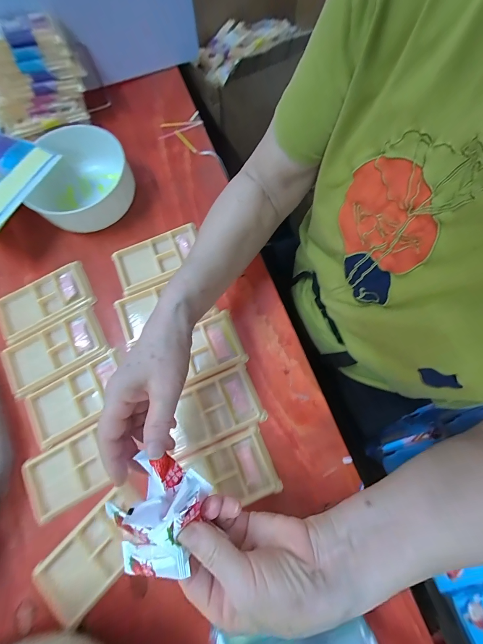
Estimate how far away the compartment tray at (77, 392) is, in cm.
36.1
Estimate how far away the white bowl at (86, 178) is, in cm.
41.9
